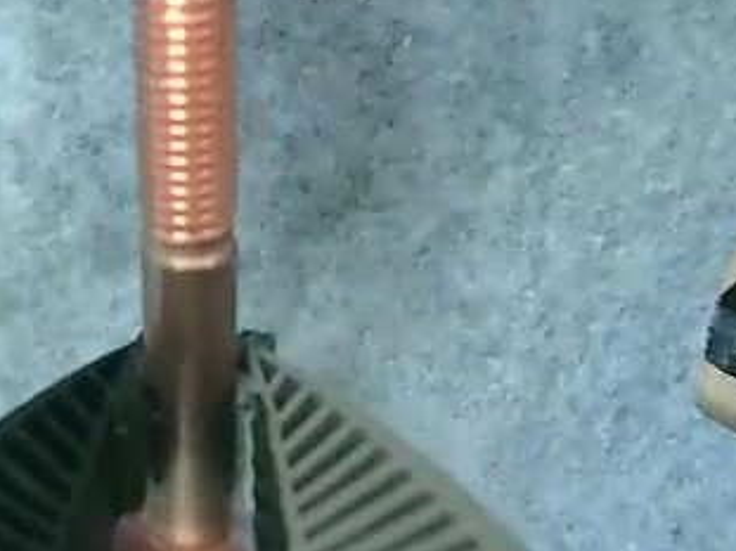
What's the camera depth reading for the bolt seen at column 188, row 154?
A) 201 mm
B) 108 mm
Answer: B)
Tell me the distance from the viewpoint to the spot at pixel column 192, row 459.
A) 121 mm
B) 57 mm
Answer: A)
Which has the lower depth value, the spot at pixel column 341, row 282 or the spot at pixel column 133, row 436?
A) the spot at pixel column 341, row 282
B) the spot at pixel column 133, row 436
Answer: B)
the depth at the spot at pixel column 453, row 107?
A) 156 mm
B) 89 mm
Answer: A)
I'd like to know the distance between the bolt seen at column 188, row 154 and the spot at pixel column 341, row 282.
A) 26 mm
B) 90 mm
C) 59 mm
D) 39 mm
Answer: C)
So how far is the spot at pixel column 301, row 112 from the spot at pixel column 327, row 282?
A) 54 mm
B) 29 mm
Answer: B)
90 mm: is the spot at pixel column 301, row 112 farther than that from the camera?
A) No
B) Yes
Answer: B)
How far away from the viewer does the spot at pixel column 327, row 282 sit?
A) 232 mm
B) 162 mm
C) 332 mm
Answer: B)
